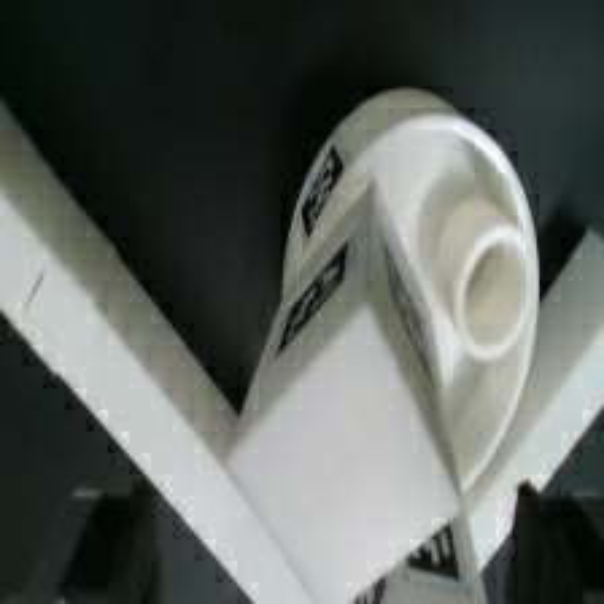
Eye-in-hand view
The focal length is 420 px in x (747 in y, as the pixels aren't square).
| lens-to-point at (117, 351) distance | 150 mm |
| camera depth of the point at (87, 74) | 157 mm |
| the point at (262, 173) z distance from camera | 174 mm |
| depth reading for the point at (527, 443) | 187 mm |
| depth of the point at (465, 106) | 181 mm |
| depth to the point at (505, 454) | 192 mm |
